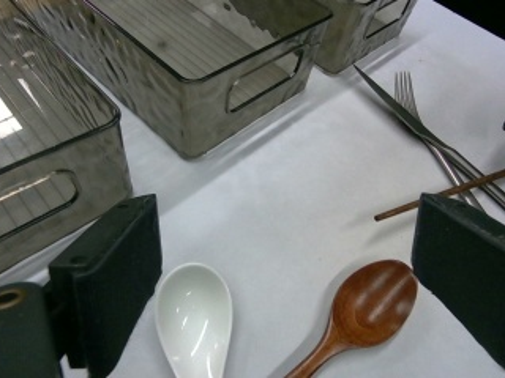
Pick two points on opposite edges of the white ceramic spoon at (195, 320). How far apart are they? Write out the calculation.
True size ≈ 4.1 cm
Edges: (157, 320), (231, 320)
Size in pixels = 231 - 157 = 74 px
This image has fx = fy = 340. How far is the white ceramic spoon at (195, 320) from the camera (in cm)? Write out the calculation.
Distance from the camera = focal length × true size / size in pixels = 340 × 4.1 / 74 = 18.8 cm
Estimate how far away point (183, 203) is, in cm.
24.2
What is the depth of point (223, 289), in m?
0.20
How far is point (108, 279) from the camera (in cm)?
6.7
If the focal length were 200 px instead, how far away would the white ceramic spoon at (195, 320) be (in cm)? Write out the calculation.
Distance from the camera = focal length × true size / size in pixels = 200 × 4.1 / 74 = 11.1 cm
